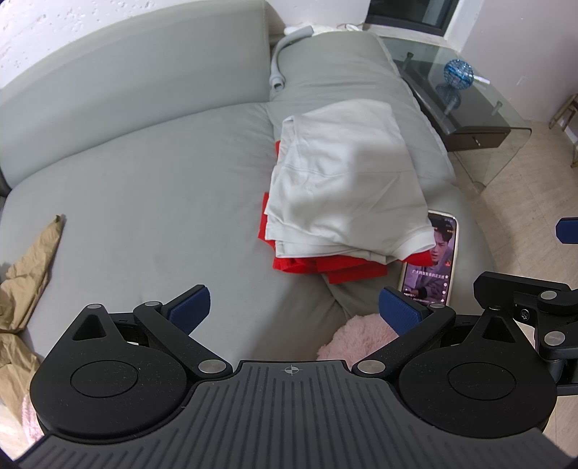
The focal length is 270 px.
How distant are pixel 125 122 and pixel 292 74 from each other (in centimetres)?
40.7

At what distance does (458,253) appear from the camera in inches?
13.62

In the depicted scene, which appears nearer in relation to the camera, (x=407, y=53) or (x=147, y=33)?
(x=147, y=33)

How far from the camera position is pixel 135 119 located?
1.716 feet

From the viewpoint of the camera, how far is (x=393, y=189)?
0.35 metres

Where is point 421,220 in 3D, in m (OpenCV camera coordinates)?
(0.168, -0.009, 0.326)

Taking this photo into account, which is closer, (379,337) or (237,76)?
(379,337)

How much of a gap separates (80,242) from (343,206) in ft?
1.54

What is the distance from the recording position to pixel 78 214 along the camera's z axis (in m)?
0.42

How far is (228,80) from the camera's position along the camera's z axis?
1.762 ft

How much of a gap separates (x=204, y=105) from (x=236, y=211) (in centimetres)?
31.2

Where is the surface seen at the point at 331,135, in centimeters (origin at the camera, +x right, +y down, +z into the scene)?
(5.8, -14.0, 39.1)

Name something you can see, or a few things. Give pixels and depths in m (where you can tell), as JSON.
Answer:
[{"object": "lit phone", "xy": [434, 277], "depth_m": 0.340}, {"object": "folded white garment", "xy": [346, 180], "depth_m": 0.367}, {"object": "folded red garment", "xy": [325, 269], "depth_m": 0.362}, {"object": "grey sofa seat", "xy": [144, 188], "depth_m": 0.449}, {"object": "crumpled tan garment", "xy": [25, 281]}]

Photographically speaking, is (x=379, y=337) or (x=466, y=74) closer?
(x=379, y=337)

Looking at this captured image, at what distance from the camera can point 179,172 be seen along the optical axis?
467 millimetres

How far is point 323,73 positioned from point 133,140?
1.470ft

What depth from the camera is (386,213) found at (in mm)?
341

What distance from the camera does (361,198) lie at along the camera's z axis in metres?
0.35
